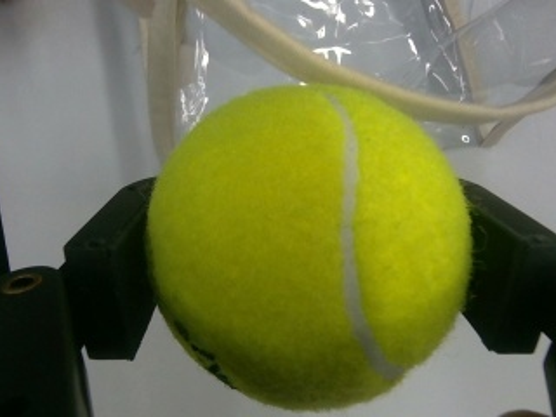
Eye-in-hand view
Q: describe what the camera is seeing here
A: A yellow-green tennis ball sits between two black gripper fingers above a pale surface, with a clear plastic item with beige trim behind it.
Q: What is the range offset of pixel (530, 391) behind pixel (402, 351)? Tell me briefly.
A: About 21.4 cm.
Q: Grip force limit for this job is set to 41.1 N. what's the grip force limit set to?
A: 41.1 N
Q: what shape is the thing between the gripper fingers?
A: Round, like a sphere
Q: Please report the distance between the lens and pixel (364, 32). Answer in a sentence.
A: Pixel (364, 32) sits about 30.6 cm away.
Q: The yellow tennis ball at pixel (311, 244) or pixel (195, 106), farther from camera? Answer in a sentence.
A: Pixel (195, 106) sits farther back.
